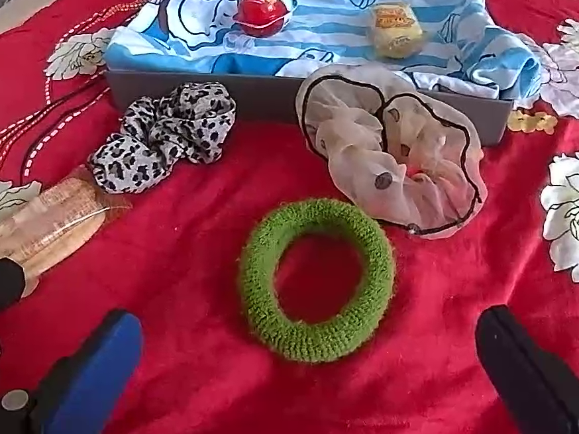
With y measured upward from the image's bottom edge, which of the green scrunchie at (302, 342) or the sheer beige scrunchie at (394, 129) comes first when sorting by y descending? The sheer beige scrunchie
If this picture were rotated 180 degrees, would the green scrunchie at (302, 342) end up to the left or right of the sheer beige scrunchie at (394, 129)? Right
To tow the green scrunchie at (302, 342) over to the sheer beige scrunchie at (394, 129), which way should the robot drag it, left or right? Right
